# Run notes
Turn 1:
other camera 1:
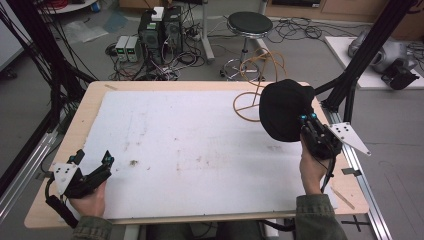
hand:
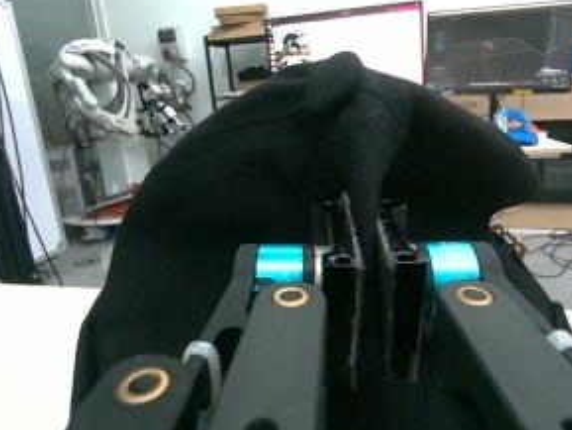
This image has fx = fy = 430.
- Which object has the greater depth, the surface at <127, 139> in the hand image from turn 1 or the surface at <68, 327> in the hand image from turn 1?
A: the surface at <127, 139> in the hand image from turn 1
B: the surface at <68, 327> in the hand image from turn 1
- A
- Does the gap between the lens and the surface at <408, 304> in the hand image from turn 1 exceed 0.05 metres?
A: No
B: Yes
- B
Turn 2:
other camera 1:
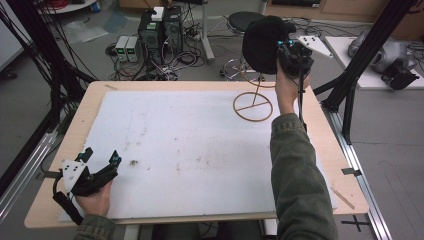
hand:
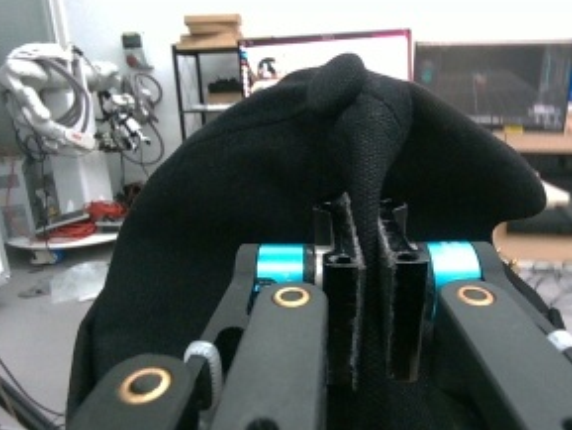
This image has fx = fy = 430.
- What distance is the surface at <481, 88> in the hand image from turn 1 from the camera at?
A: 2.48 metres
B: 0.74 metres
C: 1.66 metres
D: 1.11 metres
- C
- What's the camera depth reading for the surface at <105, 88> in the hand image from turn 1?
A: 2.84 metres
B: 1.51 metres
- A
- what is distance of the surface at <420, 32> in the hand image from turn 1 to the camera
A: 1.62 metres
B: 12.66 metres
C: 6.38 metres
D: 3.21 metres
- A
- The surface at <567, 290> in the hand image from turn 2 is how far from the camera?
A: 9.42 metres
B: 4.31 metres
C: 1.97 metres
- C
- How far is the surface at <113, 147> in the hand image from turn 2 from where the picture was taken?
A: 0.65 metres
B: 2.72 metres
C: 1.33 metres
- B
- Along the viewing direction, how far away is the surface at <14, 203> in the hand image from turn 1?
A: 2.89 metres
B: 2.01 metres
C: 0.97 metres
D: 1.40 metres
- D
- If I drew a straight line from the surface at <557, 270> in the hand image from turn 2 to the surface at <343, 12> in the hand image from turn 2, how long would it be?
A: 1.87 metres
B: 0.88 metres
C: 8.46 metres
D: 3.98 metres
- A
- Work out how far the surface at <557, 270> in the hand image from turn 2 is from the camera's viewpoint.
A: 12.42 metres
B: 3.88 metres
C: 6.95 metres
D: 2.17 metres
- D
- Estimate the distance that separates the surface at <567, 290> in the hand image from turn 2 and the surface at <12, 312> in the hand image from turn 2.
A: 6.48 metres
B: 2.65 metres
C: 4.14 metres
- B
